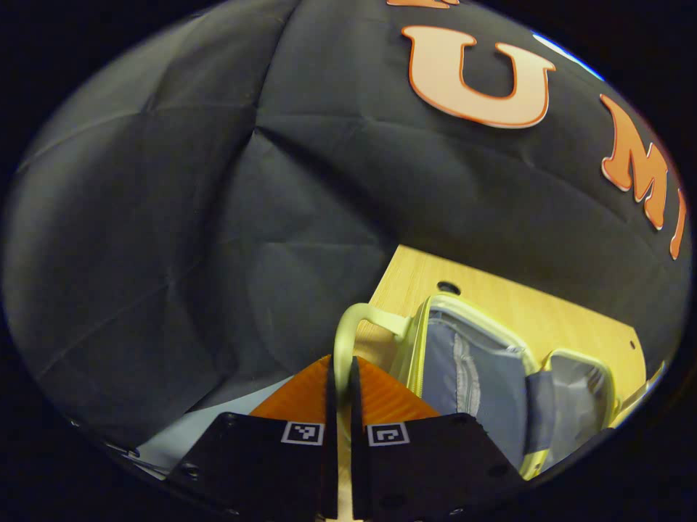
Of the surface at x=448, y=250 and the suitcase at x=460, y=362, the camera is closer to the suitcase at x=460, y=362.
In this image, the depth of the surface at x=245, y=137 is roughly forty-nine centimetres.
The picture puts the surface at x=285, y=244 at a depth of sixty-three centimetres.
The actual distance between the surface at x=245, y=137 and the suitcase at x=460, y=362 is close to seventy centimetres.
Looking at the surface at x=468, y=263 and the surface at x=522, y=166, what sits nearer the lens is the surface at x=522, y=166.
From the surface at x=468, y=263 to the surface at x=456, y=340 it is thirty-eight centimetres.
